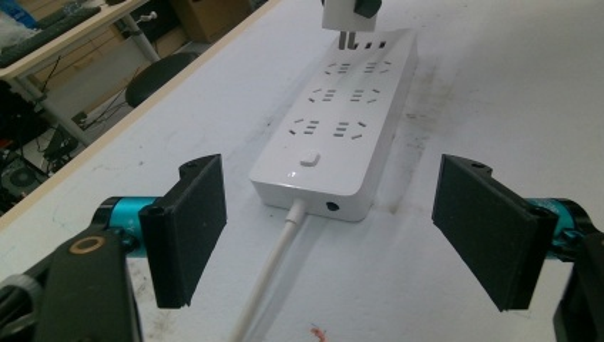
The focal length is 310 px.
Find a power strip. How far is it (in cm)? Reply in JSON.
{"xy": [321, 160], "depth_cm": 21.6}
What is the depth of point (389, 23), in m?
0.39
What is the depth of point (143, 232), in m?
0.07
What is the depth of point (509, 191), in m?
0.08
